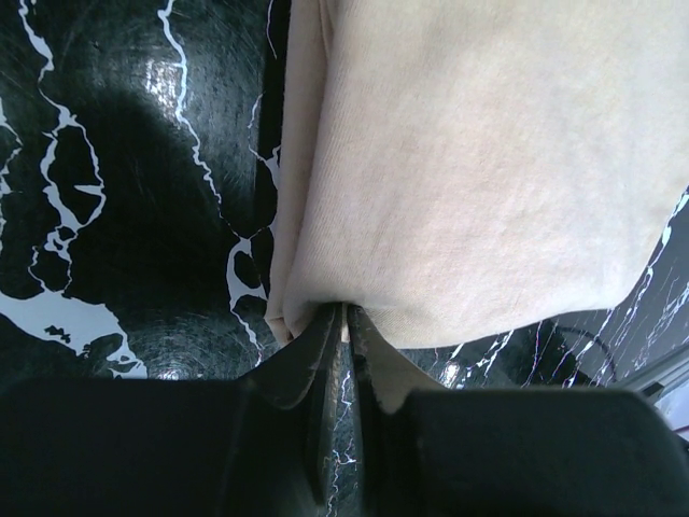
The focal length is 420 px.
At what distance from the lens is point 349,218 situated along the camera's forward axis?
11.4 cm

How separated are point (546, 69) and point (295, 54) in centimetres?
7.7

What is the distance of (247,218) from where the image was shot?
0.12m

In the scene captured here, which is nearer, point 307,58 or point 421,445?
point 421,445

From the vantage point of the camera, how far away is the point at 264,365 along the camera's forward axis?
0.295ft

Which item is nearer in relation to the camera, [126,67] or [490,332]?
[126,67]

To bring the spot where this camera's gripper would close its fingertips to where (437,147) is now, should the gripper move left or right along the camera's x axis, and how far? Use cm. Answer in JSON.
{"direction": "right", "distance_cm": 2.7}

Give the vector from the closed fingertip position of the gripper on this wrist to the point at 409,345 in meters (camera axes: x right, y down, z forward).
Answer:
(0.025, 0.010, 0.001)

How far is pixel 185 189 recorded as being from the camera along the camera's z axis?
0.11 metres

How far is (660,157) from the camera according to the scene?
0.639ft

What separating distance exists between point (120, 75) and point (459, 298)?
0.383 feet

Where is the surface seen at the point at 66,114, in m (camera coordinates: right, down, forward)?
(-0.058, -0.031, 0.087)

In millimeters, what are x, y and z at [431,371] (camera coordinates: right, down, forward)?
(43, 55, 214)

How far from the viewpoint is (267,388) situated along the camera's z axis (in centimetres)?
7.6

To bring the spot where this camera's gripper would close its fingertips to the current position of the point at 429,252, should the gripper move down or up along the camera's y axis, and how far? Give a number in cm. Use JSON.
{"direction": "up", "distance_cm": 2.2}

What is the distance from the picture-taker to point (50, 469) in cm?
3.1

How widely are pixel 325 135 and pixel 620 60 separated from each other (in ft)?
0.38

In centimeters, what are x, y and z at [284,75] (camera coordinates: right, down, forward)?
(-1.6, -4.8, 10.8)

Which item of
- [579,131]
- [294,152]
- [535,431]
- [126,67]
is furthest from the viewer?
[579,131]

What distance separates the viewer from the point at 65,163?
9.0 cm

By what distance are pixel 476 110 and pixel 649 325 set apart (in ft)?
1.35

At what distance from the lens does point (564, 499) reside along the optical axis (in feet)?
0.10

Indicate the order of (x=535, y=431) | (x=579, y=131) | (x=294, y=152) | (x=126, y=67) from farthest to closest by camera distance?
(x=579, y=131) > (x=294, y=152) > (x=126, y=67) > (x=535, y=431)

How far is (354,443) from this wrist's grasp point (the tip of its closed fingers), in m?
0.09

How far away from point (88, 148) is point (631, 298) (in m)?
0.39

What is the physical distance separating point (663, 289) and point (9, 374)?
18.60 inches
